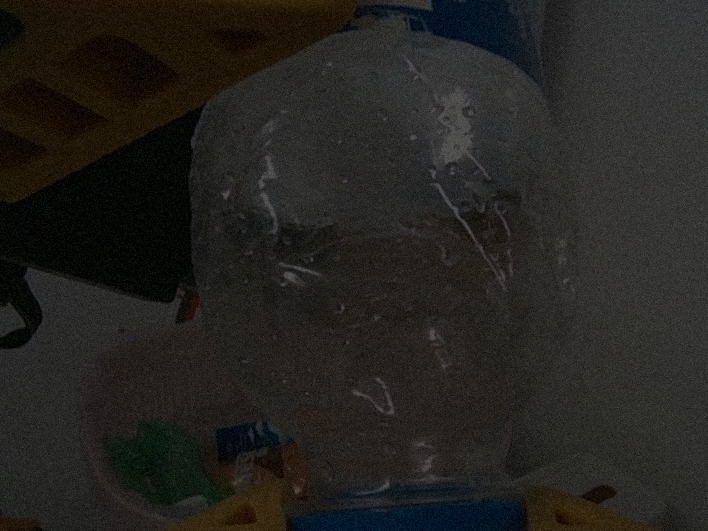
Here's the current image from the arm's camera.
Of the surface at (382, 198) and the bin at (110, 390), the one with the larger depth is the bin at (110, 390).
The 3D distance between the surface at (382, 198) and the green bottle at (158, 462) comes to 36.3cm.
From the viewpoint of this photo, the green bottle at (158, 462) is 39.2cm away.
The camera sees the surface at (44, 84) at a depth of 7.6cm.
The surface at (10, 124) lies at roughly 8.2cm from the camera.
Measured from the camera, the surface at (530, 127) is 8.3cm away.
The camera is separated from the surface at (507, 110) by 8.2cm.
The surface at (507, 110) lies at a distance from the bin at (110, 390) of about 39.1cm.
